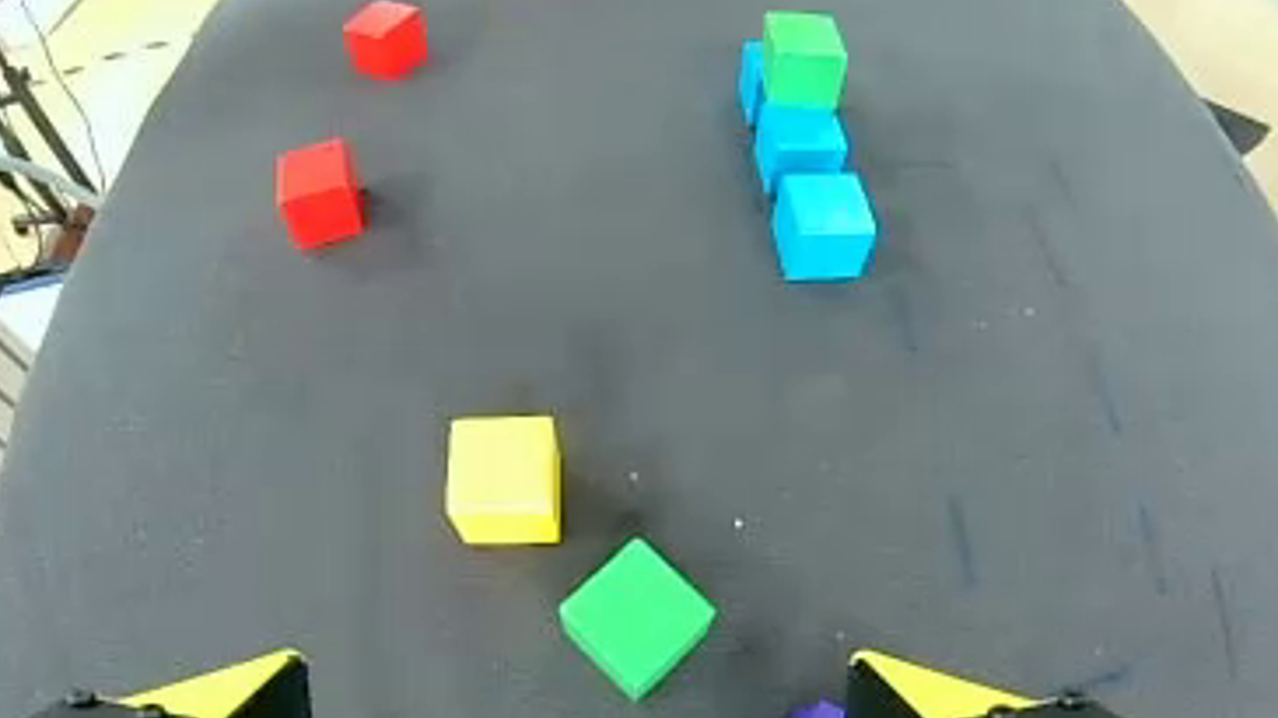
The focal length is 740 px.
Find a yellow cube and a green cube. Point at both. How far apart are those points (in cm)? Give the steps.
Yellow cube: at (509, 481), depth ≈ 20.7 cm
Green cube: at (635, 614), depth ≈ 18.7 cm
Gap across the image ≈ 4.8 cm
Depth gap = 20.7 - 18.7 = 2.0 cm
Distance = √(gap across the image² + depth gap²) = √(4.8² + 2.0²) = 5.2 cm
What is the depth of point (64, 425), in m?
0.256
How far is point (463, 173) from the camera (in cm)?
31.0
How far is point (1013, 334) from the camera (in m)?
0.260
